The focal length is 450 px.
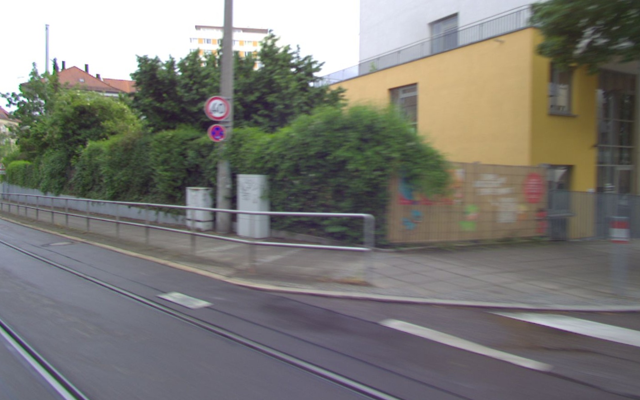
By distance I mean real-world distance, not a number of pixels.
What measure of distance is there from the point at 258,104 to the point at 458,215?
641 centimetres

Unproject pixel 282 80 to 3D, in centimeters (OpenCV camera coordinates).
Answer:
(-103, -316, 1213)

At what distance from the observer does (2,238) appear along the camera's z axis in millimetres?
11501

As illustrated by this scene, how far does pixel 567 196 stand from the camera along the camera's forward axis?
11.1 metres

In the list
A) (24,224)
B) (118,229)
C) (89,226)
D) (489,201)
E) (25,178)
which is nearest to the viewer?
(489,201)

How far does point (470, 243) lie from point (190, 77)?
1005 cm

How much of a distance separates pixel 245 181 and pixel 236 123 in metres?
2.50

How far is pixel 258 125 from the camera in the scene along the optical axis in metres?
12.7

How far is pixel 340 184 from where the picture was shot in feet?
29.4

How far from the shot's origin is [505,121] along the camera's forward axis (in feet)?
48.4

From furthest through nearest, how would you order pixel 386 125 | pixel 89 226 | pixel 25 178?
pixel 25 178 → pixel 89 226 → pixel 386 125

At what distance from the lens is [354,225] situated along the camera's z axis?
29.7 feet

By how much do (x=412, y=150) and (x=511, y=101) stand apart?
7.93m

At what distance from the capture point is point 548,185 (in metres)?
10.7

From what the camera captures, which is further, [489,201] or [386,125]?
[489,201]

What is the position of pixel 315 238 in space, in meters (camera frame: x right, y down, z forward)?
(-0.09, 0.76, 9.45)

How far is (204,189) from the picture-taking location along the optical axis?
38.3 ft

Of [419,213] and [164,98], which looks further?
[164,98]

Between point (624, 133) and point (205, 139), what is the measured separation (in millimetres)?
15329

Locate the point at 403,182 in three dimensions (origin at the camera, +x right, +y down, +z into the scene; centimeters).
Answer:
(155, -33, 846)

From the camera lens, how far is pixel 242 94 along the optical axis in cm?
1327

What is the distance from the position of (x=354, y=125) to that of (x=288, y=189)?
89.4 inches

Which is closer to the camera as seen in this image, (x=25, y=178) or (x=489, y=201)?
(x=489, y=201)
